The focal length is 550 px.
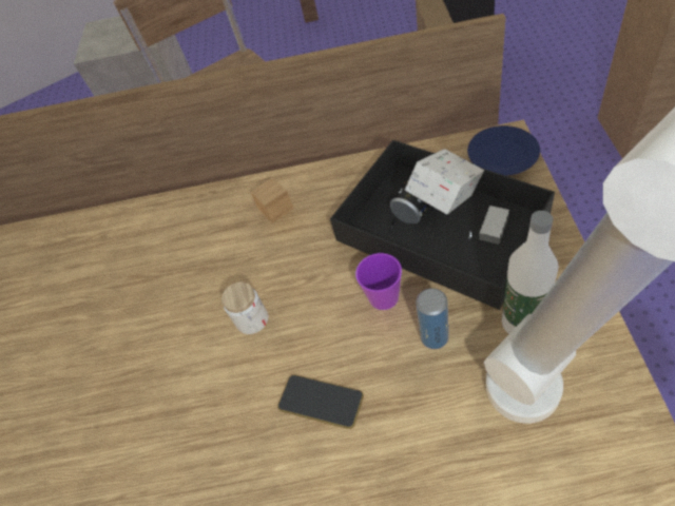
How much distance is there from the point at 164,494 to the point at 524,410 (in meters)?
0.614

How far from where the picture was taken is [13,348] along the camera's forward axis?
3.869ft

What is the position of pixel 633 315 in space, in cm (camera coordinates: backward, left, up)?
(-186.5, -104.5, -22.2)

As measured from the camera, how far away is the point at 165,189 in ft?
5.478

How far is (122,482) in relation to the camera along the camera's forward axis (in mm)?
965

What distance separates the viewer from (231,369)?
1.055m

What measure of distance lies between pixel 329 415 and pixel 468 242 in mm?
451

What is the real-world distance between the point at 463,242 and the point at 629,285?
624 millimetres

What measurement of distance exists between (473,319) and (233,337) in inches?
18.41

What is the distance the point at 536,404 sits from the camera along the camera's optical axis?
872 mm

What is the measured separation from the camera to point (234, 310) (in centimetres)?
102.0

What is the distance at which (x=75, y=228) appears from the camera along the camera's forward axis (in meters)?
1.361

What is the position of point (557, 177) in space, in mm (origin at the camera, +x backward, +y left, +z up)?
(-2295, -947, 325)

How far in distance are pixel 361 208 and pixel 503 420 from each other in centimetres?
55.0

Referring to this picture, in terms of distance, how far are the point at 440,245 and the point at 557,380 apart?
1.206 feet

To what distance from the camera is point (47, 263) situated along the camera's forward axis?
51.49 inches

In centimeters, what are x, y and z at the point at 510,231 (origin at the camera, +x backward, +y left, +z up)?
(-112.2, -36.3, 4.5)

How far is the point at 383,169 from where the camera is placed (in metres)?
1.250
